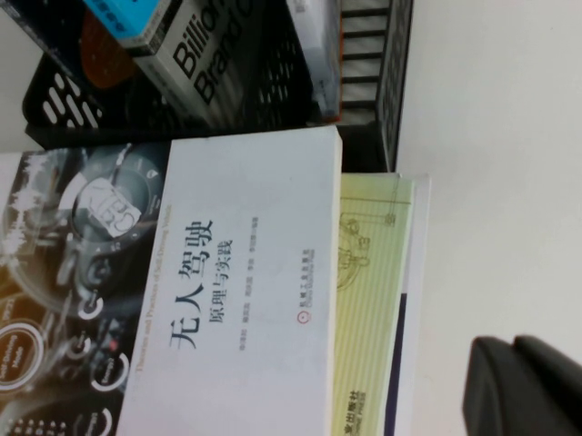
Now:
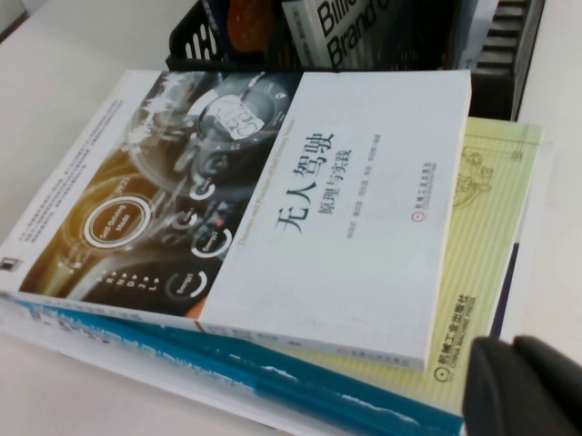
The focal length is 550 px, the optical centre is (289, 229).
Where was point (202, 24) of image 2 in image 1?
[56, 74]
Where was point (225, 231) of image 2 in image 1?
[120, 356]
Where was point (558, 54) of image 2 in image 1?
[434, 34]
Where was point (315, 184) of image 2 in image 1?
[202, 287]
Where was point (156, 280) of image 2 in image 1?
[63, 424]
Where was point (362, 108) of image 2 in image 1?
[236, 184]
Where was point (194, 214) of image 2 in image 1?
[87, 339]
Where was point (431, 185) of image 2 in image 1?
[312, 277]
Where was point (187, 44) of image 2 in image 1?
[45, 102]
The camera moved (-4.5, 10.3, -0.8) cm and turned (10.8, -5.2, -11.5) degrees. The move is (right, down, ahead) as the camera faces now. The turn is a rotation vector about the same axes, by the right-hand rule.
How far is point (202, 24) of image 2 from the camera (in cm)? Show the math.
In image 1: (56, 74)
Lens distortion: small
Without the rotation = (56, 74) rotated by (-10.8, 5.2, 11.5) degrees = (143, 149)
Shift in y = 149 - 24 = 125 px
Pixels from centre = 149 - 229 = -80 px
Depth = (focal length · move down - pixels from centre · move ahead) / shift = (550 · 10.3 - (-80) · (-0.8)) / 125 = (5665 - 64) / 125 = 5601 / 125 = 44.8 cm
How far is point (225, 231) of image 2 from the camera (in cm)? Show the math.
In image 1: (120, 356)
Lens distortion: small
Without the rotation = (120, 356) rotated by (-10.8, 5.2, 11.5) degrees = (132, 432)
Shift in y = 432 - 231 = 201 px
Pixels from centre = 432 - 229 = 203 px
Depth = (focal length · move down - pixels from centre · move ahead) / shift = (550 · 10.3 - 203 · (-0.8)) / 201 = (5665 - (-162.4)) / 201 = 5827.4 / 201 = 29.0 cm
